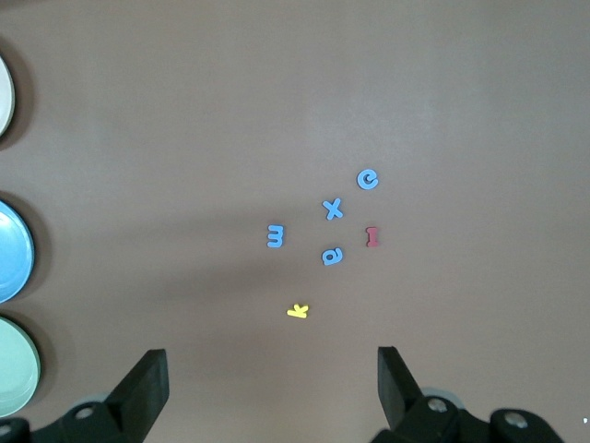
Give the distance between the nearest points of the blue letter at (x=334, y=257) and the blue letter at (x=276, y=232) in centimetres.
6.9 cm
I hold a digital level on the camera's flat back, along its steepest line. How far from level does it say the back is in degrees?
9°
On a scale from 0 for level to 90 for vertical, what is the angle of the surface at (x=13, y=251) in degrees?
5°
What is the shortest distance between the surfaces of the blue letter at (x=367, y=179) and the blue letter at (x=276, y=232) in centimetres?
14.1 cm
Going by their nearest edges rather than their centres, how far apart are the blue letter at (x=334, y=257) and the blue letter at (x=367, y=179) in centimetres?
10.5 cm
